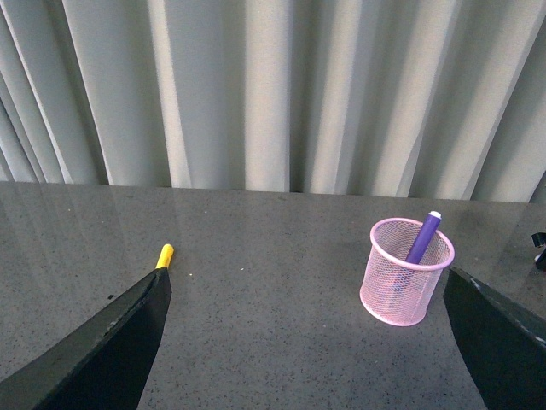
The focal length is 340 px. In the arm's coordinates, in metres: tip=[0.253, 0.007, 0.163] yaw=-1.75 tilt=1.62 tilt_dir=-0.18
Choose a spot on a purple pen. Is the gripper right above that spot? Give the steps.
Purple pen: at (432, 219)
Where the gripper would land: below the image
Gap right in the image ≈ 0.177 m
Gap up in the image ≈ 0.255 m
Image right, in the arm's axes = (cos(yaw), sin(yaw)) = (cos(-1.75), sin(-1.75)) = (-0.178, -0.984)
Image up, in the arm's axes = (-sin(yaw), cos(yaw)) = (0.984, -0.178)
Move = gap right × image right + gap up × image up = 0.177 × (-0.178, -0.984) + 0.255 × (0.984, -0.178) = (0.219, -0.220) m
New position = tip + move = (0.253, 0.007) + (0.219, -0.220) = (0.472, -0.213) m
Length of the move = √(0.219² + (-0.220)²) = 0.310 m
Lined up (within 0.02 m)? 0.310 ≥ 0.02, so no
